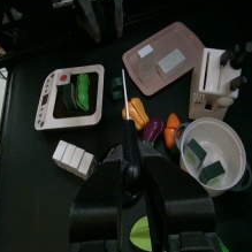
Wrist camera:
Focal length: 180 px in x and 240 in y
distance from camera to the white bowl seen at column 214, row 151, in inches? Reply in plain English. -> It's 16.0 inches away.
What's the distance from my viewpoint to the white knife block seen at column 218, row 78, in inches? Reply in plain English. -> The white knife block seen at column 218, row 78 sits about 13.8 inches away.
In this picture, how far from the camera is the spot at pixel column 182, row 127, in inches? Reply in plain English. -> Around 15.7 inches.
